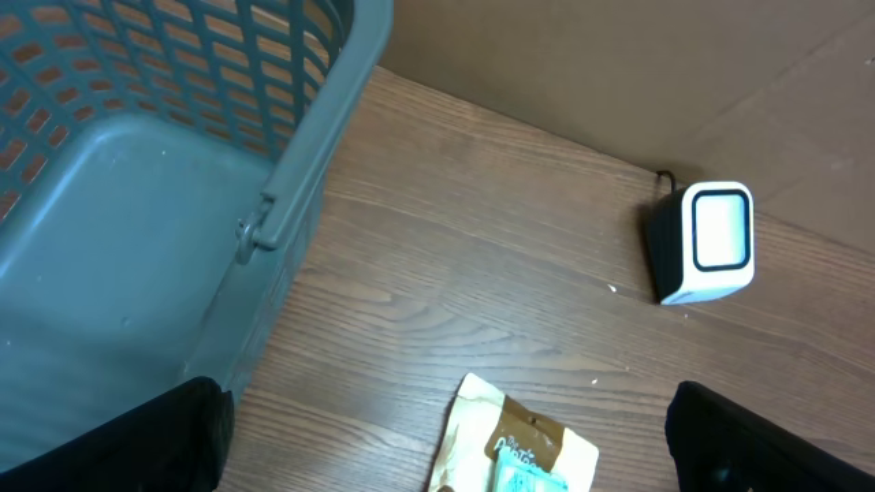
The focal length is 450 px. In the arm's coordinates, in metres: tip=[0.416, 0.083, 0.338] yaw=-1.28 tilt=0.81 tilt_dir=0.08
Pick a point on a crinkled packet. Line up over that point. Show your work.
Crinkled packet: pixel (490, 424)
Spot straight below the gripper: (358, 399)
Offset right in the picture ≈ 0.122 m
Offset up in the picture ≈ -0.021 m
Picture right, in the arm's axes = (cos(yaw), sin(yaw)) = (cos(-1.28), sin(-1.28)) = (0.287, -0.958)
Picture up, in the arm's axes = (-sin(yaw), cos(yaw)) = (0.958, 0.287)
Move = offset right * picture right + offset up * picture up = 0.122 * (0.287, -0.958) + (-0.021) * (0.958, 0.287) = (0.015, -0.123) m
Target = tip + move = (0.416, 0.083) + (0.015, -0.123) = (0.431, -0.040) m
Length of the move = sqrt(0.015^2 + (-0.123)^2) = 0.124 m
Already lined up (within 0.02 m)? 0.124 >= 0.02, so no
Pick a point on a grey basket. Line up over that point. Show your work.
Grey basket: pixel (178, 101)
Spot straight below the gripper: (358, 399)
Offset right in the picture ≈ -0.177 m
Offset up in the picture ≈ 0.246 m
Picture right, in the arm's axes = (cos(yaw), sin(yaw)) = (cos(-1.28), sin(-1.28)) = (0.287, -0.958)
Picture up, in the arm's axes = (-sin(yaw), cos(yaw)) = (0.958, 0.287)
Move = offset right * picture right + offset up * picture up = -0.177 * (0.287, -0.958) + 0.246 * (0.958, 0.287) = (0.185, 0.240) m
Target = tip + move = (0.416, 0.083) + (0.185, 0.240) = (0.601, 0.323) m
Length of the move = sqrt(0.185^2 + 0.240^2) = 0.303 m
Already lined up (within 0.02 m)? 0.303 >= 0.02, so no
